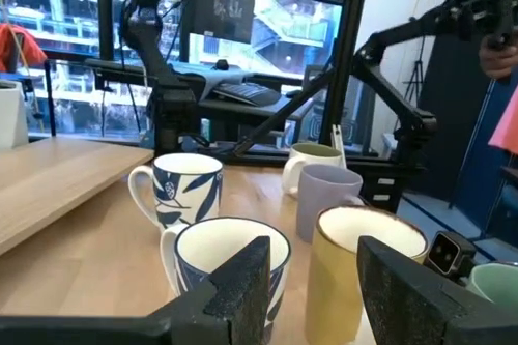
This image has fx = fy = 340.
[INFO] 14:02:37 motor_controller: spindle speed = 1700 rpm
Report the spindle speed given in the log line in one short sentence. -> The spindle speed is 1700 rpm.
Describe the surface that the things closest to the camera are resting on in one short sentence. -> They are resting on a light brown wooden tabletop.
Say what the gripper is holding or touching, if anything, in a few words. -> Nothing clearly in its grip
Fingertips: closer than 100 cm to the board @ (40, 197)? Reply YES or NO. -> YES
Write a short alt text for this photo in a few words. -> Assorted mugs in front of a robot gripper
